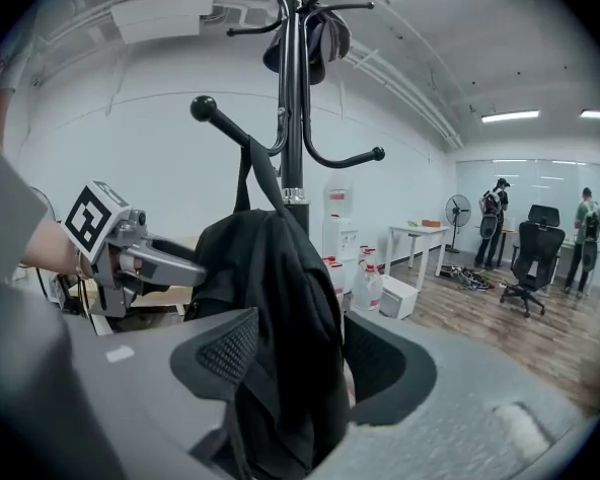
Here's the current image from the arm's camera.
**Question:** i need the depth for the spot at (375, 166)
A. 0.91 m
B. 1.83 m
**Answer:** B

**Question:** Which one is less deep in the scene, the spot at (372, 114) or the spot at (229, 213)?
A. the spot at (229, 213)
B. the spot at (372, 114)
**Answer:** A

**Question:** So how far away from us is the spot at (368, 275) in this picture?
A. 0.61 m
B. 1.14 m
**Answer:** B

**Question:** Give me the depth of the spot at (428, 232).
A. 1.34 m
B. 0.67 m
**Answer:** A

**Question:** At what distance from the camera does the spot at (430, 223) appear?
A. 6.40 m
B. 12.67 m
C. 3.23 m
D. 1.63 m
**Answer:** D

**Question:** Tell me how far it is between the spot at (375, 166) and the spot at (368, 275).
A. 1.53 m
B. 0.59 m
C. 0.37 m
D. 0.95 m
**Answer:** A

